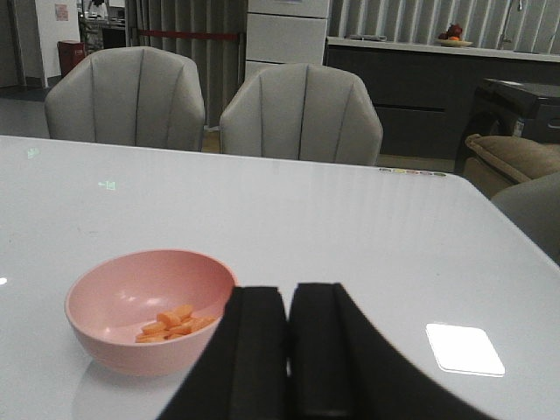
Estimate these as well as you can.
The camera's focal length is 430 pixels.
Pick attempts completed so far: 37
Along the viewing direction, how far away is the spot at pixel (160, 401) (centimetres)? approximately 32.5 cm
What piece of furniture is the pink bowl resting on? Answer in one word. Table
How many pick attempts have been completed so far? 37 pick attempts have been completed so far.
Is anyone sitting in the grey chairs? No, they are empty
How far would I have to move to get from the spot at pixel (160, 401) to the bowl at (144, 310) in a straight line (centimetres)? approximately 10.0 cm
What distance separates the spot at pixel (447, 220) from the camera (centimetres)? approximately 68.6 cm
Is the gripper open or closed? Almost fully closed
